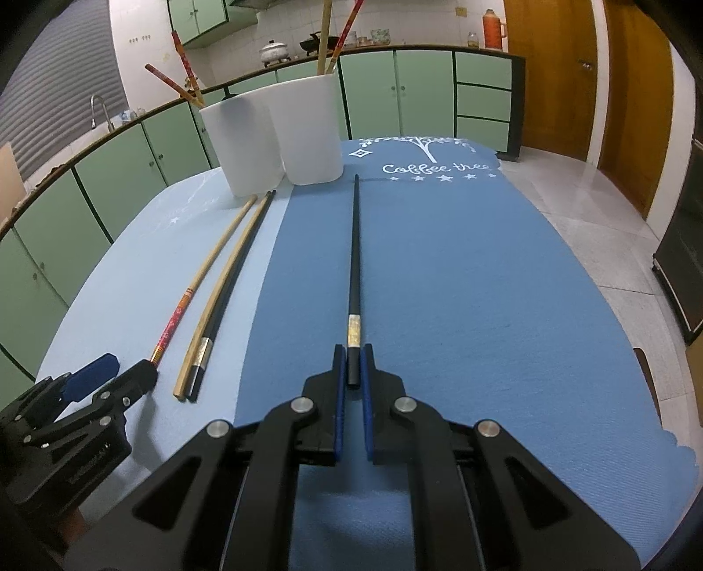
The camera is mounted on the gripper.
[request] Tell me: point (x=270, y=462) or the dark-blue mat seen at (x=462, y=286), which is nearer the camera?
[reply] point (x=270, y=462)
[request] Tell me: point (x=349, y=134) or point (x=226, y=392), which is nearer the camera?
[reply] point (x=226, y=392)
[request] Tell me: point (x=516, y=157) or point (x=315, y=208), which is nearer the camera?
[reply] point (x=315, y=208)
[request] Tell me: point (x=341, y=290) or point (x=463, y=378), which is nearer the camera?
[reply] point (x=463, y=378)
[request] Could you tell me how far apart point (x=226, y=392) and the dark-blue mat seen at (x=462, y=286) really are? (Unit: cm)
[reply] 15.3
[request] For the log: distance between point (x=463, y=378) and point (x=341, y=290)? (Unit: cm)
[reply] 9.0
